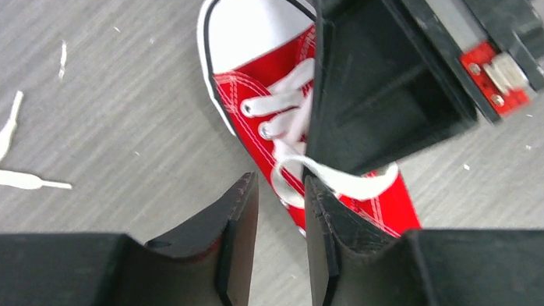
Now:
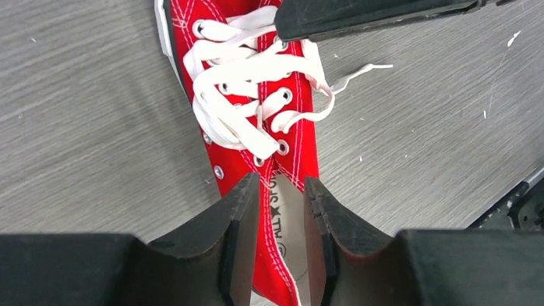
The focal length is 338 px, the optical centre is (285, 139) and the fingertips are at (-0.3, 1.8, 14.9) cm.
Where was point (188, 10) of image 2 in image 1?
[234, 95]
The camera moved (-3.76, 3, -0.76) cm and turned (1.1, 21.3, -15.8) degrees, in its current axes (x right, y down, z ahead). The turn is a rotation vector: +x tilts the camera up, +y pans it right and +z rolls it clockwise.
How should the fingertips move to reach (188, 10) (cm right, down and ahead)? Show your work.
Match in image 1: (234, 95)
Lens distortion: small
Corrected for the turn = (234, 95) rotated by (-1.1, -21.3, 15.8) degrees = (109, 64)
Shift in x = 109 - 188 = -79 px
Pixels from centre = 109 - 285 = -176 px
Depth = (focal length * move right - pixels from centre * move ahead) / shift = (338 * (-3.76) - (-176) * (-0.76)) / (-79) = (-1270.88 - 133.76) / (-79) = -1404.64 / (-79) = 17.8 cm
Right of the camera = (x - centre x) * depth / focal length = (188 - 285) * 17.8 / 338 = -5.1 cm
Down from the camera = (y - centre y) * depth / focal length = (10 - 139) * 17.8 / 338 = -6.8 cm
Offset = (right, down, depth) - fingertips = (-5.1, -6.8, 17.8) - (-0.3, 1.8, 14.9) = (-4.8, -8.6, 2.9) cm
Between the fingers? no
